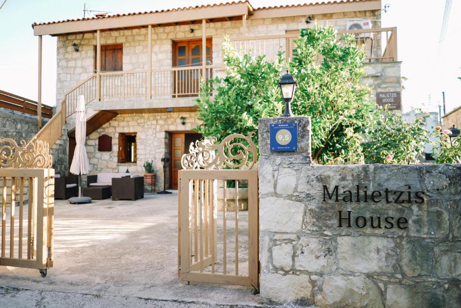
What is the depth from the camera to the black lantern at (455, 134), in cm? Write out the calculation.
Edges: (451, 126), (451, 144)
Physical span across the line of sight ≈ 32.0 cm
Apparent span = 144 − 126 = 18 px
Focal length ≈ 350 px
Depth = focal length × physical span / apparent span = 350 × 32.0 / 18 = 622.2 cm
